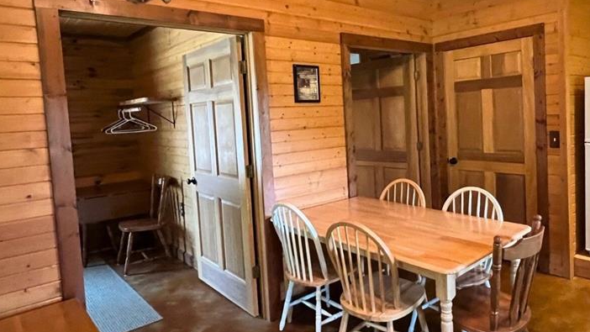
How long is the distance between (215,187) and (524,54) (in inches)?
106

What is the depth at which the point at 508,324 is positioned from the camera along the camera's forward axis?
7.02 feet

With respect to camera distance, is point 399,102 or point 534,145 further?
point 399,102

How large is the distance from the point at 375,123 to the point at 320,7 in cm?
156

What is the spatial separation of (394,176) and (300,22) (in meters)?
1.86

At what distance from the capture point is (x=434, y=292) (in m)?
3.10

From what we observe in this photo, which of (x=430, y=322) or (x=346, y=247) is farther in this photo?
(x=430, y=322)

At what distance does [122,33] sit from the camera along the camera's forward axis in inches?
227

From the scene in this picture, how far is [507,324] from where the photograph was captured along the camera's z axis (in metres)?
2.14

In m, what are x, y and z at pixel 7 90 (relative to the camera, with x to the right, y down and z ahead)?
(-1.31, -0.34, 2.56)

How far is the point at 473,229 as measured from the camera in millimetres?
2659

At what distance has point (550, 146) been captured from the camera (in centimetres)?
378

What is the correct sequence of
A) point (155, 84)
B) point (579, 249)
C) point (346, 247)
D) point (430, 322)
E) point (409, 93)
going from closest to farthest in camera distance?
point (346, 247) < point (430, 322) < point (579, 249) < point (409, 93) < point (155, 84)

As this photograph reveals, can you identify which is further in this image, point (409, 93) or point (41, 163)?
point (409, 93)

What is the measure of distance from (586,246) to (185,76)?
3617mm

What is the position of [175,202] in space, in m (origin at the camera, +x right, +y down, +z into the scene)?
(-1.21, 0.39, 5.34)

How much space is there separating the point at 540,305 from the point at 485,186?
4.45 feet

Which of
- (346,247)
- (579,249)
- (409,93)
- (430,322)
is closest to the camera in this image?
(346,247)

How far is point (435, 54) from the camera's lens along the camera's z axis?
15.0 feet

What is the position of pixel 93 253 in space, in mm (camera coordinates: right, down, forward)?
(-2212, 997, 5864)

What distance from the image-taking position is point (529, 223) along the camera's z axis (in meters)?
4.10

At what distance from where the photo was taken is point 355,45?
3973 millimetres

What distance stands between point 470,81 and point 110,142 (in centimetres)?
410
